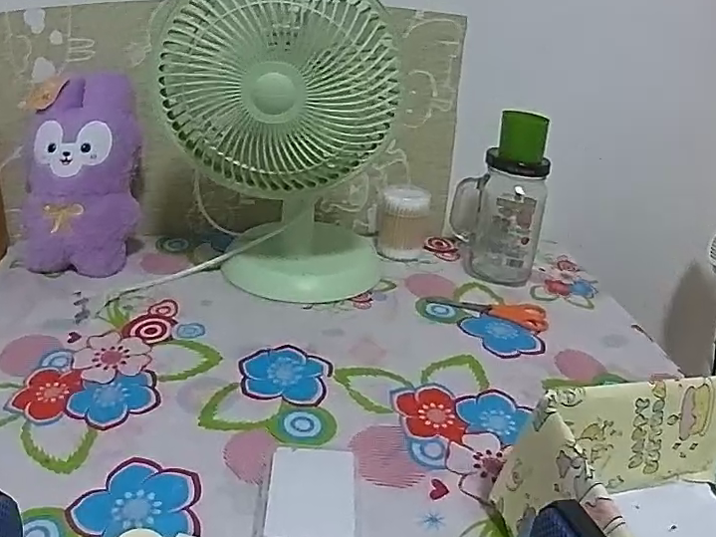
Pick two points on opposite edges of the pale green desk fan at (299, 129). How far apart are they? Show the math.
Real size ~ 19.0 cm
Opposite edges: (169, 129), (389, 129)
Apparent size = 389 - 169 = 220 px
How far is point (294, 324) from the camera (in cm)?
56.6
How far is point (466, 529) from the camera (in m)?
0.355
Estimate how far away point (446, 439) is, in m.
0.427
